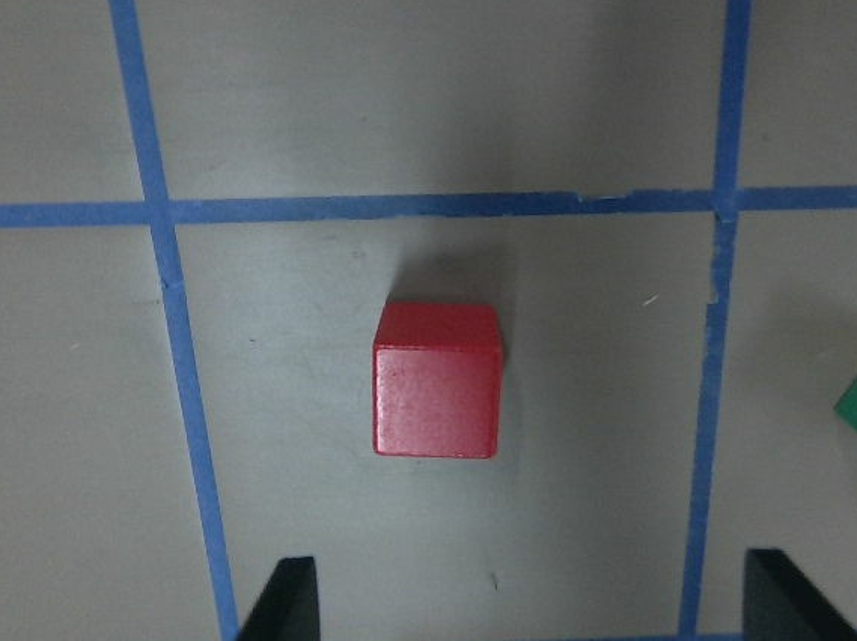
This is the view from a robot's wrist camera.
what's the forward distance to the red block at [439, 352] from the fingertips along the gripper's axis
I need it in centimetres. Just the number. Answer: 10.4
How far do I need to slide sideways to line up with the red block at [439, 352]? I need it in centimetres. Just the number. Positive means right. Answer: -2.5
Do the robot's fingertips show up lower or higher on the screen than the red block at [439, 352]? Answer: lower
